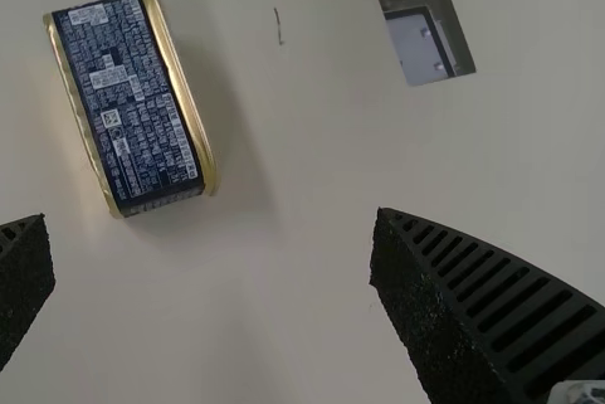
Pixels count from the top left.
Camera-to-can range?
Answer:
21.3 centimetres.
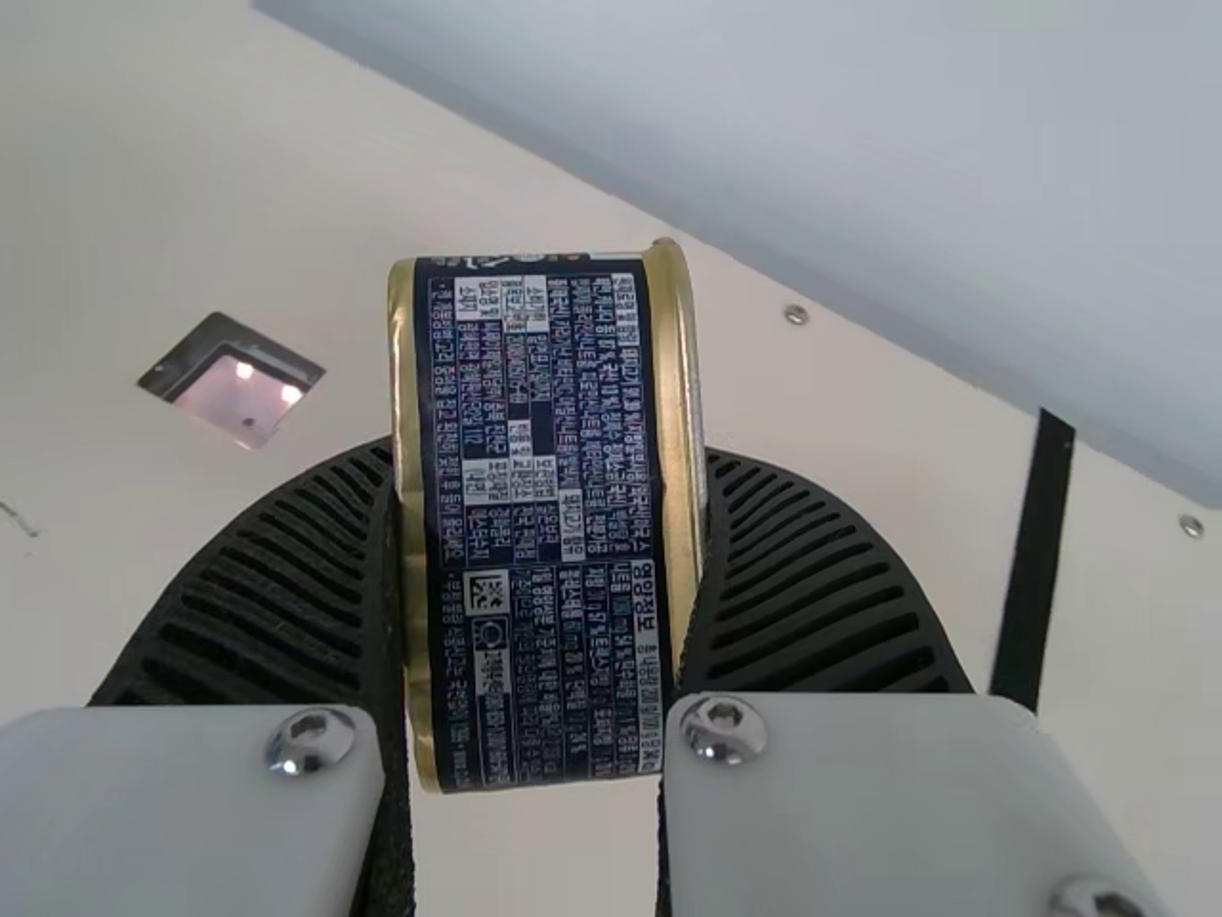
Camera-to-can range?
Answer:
10.9 centimetres.
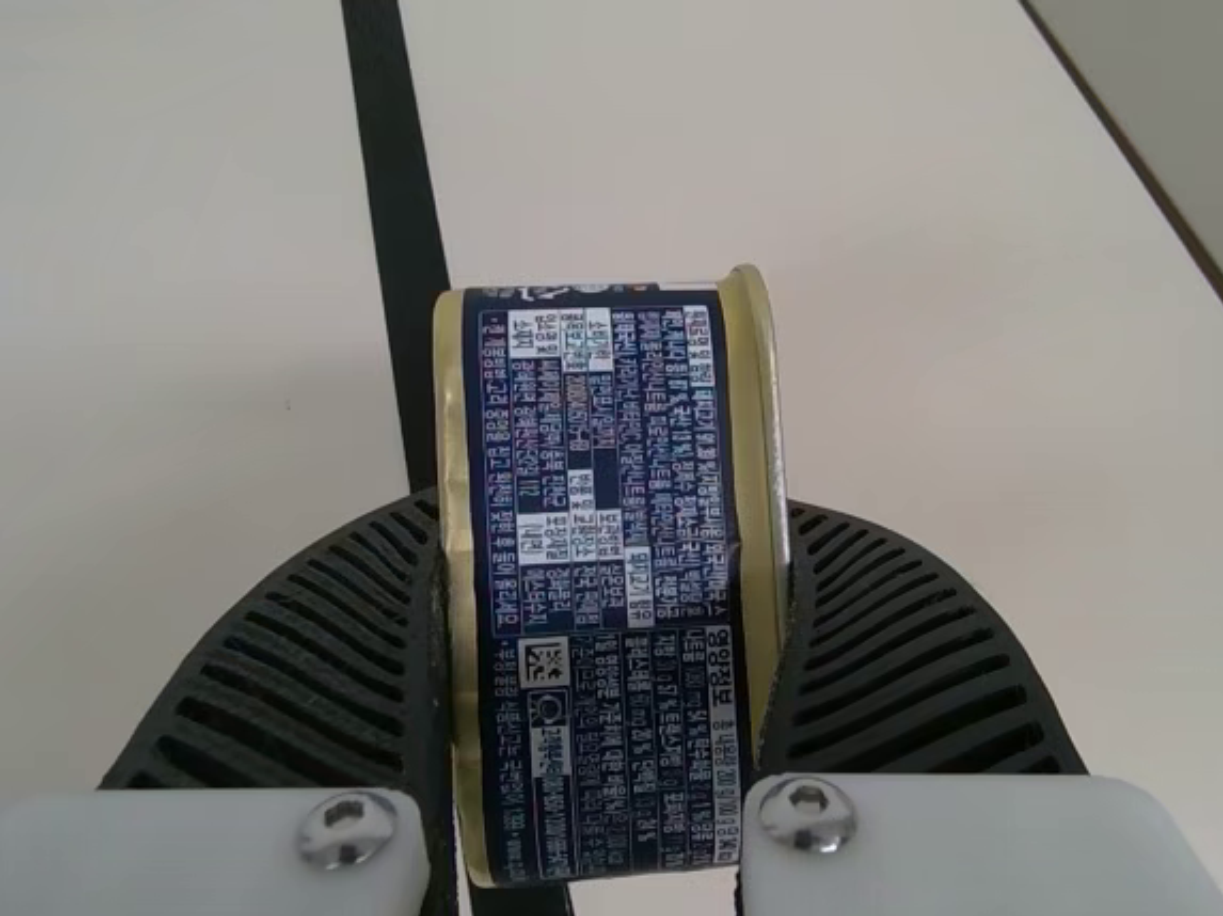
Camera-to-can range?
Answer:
11.2 centimetres.
